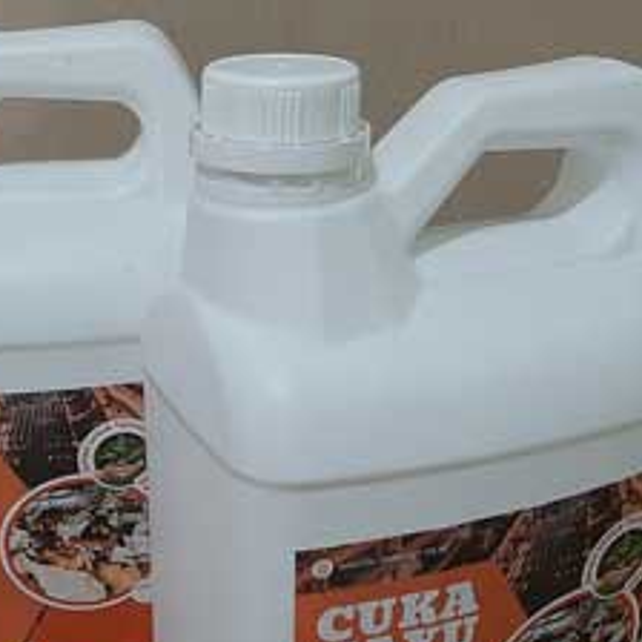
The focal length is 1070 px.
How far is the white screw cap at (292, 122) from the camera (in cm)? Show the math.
Edges: (194, 129), (369, 129)
Actual size ≈ 5.1 cm
Size in the image = 369 - 194 = 175 px
Depth = focal length · actual size / size in the image = 1070 · 5.1 / 175 = 31.2 cm
